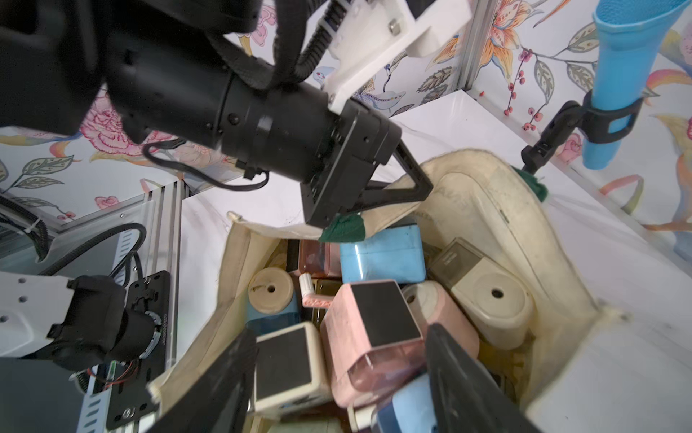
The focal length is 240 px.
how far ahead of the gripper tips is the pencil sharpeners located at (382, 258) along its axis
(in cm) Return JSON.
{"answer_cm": 10.8}
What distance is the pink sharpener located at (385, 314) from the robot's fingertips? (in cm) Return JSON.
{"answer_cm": 8.4}
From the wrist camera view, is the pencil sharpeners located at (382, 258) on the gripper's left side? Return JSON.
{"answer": false}
